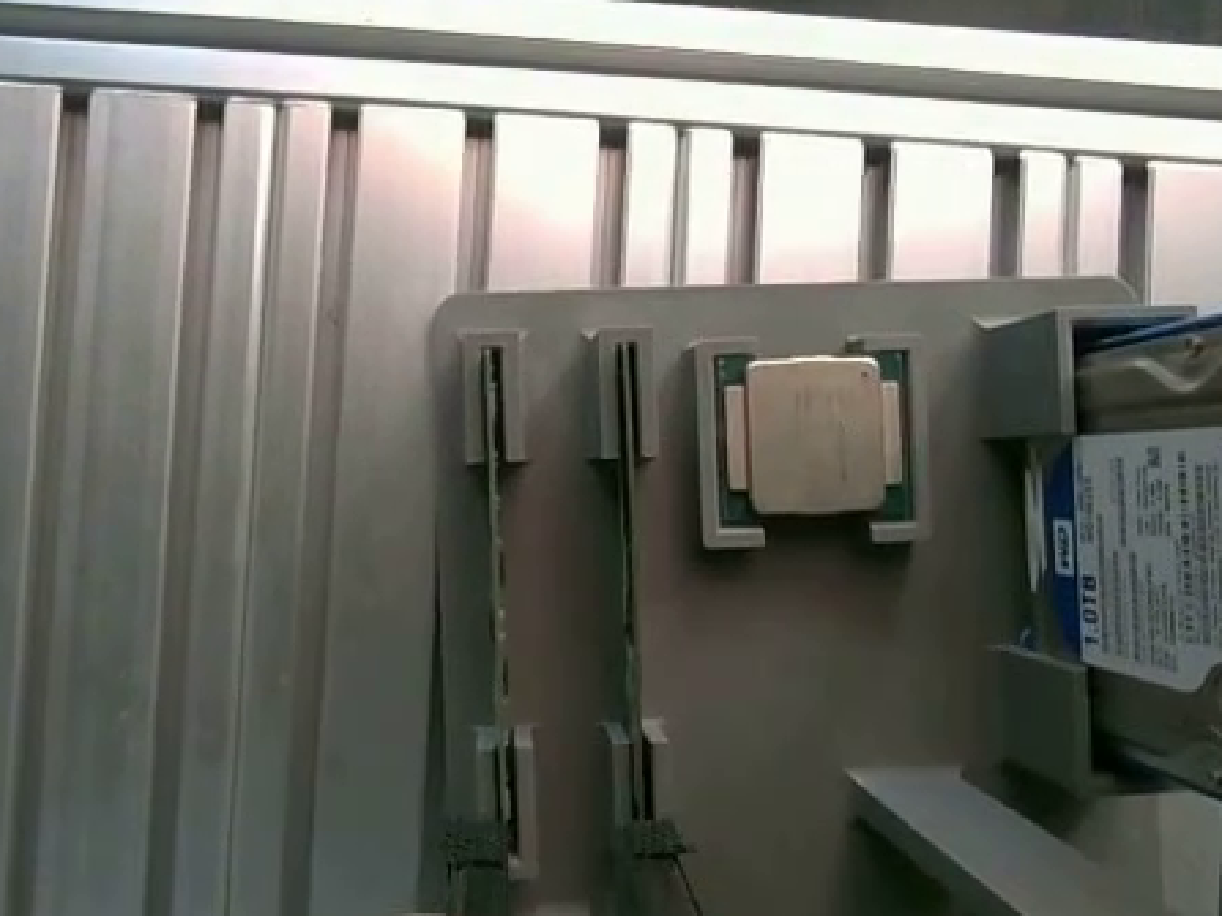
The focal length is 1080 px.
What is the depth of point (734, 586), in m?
0.308
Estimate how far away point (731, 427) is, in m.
0.298
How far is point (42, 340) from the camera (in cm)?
30.9
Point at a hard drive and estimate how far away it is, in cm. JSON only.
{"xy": [1212, 504], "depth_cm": 22.9}
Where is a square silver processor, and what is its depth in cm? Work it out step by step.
Pixel: (818, 436)
Opposite edges: (814, 356), (820, 512)
Size in pixels = sqrt((820 - 814)^2 + (512 - 356)^2) = 156 px
Physical size ≈ 4.3 cm
Distance from the camera = focal length * physical size / size in pixels = 1080 * 4.3 / 156 = 29.8 cm
